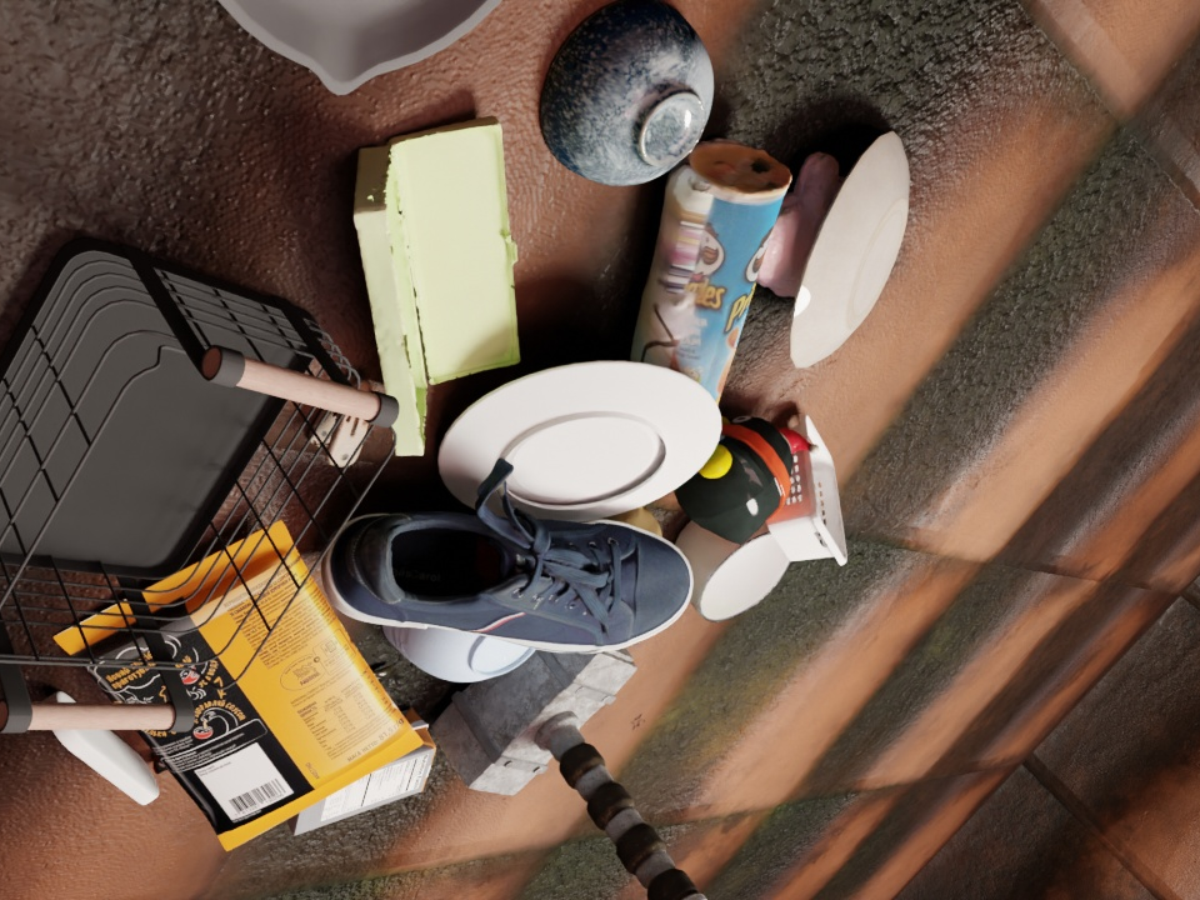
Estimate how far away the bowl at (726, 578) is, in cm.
109.5
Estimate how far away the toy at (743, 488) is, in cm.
98.6
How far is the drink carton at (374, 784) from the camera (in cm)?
98.4
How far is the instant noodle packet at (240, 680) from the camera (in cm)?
79.5
